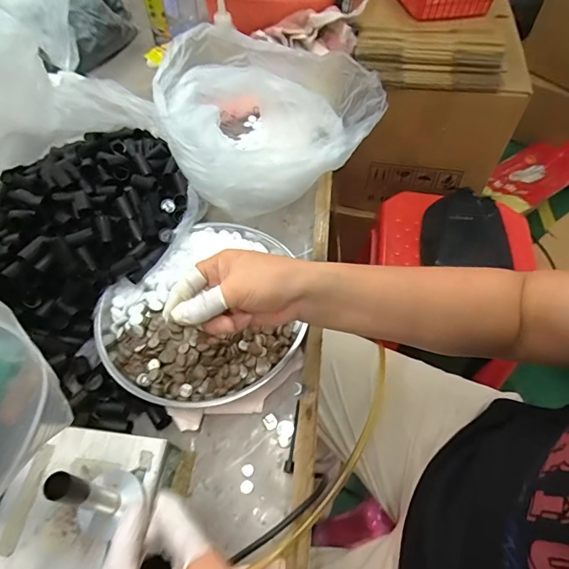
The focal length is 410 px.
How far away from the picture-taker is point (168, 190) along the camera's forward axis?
1.681 ft

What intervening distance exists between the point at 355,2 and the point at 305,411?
0.779 metres

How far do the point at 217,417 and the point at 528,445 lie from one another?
0.913 ft

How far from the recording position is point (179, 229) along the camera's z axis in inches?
19.32

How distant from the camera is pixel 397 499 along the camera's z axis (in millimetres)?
478

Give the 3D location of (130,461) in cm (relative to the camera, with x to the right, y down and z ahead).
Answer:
(-13.2, 15.2, 34.8)

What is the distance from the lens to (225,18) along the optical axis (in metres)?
0.695

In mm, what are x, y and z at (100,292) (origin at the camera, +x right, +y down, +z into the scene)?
(-202, 8, 443)

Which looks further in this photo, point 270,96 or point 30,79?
point 270,96

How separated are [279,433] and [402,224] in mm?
523

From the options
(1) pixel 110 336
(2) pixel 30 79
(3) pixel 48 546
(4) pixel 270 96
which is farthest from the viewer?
(4) pixel 270 96

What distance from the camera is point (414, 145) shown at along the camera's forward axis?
32.88 inches

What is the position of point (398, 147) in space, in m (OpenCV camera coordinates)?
(0.239, -0.285, 0.846)

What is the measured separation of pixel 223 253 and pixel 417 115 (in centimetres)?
60.8

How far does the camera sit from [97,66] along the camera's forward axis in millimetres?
761

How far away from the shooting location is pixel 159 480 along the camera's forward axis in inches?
13.45

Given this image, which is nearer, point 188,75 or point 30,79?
point 30,79

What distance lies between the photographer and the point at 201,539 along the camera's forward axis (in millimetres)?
238

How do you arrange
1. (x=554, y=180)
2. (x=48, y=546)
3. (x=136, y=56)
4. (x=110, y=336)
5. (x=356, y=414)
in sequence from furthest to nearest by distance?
(x=554, y=180) > (x=136, y=56) > (x=356, y=414) > (x=110, y=336) > (x=48, y=546)

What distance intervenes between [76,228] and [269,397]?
0.288m

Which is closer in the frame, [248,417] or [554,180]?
[248,417]

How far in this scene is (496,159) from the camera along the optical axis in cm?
83.0

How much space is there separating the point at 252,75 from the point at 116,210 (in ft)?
0.824
